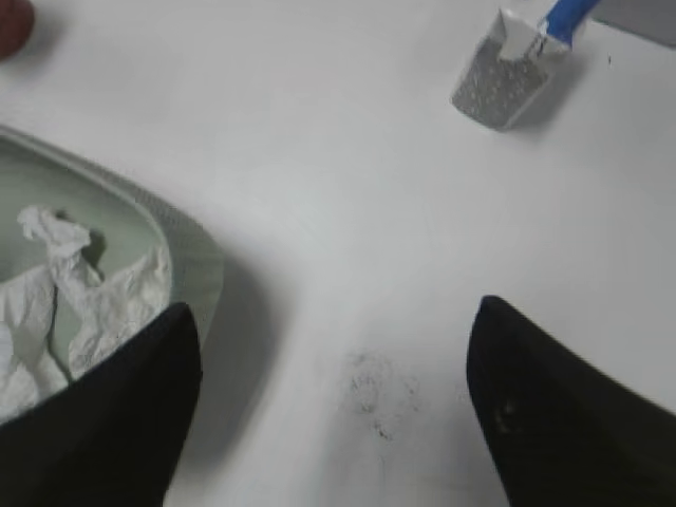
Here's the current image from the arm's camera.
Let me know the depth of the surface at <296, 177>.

31.6 centimetres

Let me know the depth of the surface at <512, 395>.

9.6 centimetres

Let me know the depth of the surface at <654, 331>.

29.0 centimetres

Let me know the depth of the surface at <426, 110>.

31.8 centimetres

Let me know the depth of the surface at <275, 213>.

31.4 centimetres

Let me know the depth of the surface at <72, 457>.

6.6 centimetres

